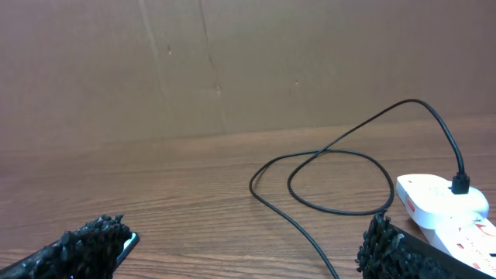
is the plug at pixel <460, 184> on the gripper's right side
A) Yes B) No
A
How far forward is the plug at pixel <460, 184>, measured from the fingertips along where the gripper points?
A) 14.7cm B) 10.0cm C) 4.6cm D) 6.7cm
A
